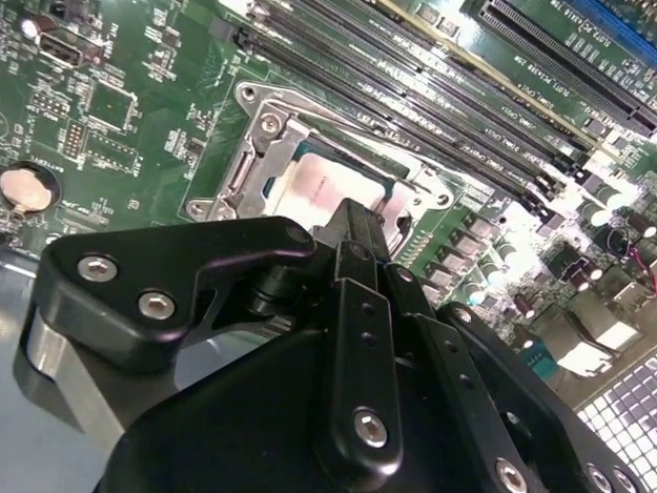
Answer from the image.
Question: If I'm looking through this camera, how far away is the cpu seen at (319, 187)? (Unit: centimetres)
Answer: roughly 17.5 cm

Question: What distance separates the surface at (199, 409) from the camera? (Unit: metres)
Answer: roughly 0.062 m

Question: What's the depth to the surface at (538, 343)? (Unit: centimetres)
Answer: roughly 23.7 cm

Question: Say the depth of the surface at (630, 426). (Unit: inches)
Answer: roughly 9.9 in

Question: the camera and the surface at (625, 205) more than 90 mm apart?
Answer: yes

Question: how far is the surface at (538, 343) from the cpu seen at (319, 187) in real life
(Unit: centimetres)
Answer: roughly 16.0 cm

